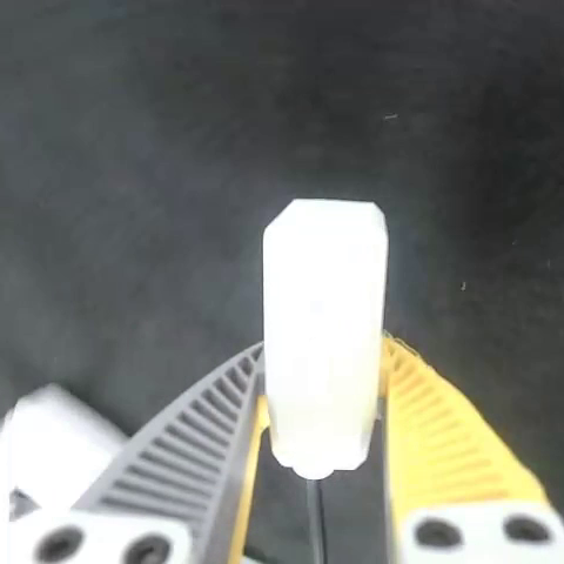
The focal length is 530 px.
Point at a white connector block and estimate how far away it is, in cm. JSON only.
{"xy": [324, 246], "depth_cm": 9.6}
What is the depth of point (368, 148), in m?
0.18
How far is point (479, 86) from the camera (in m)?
0.17
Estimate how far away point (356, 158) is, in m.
0.18
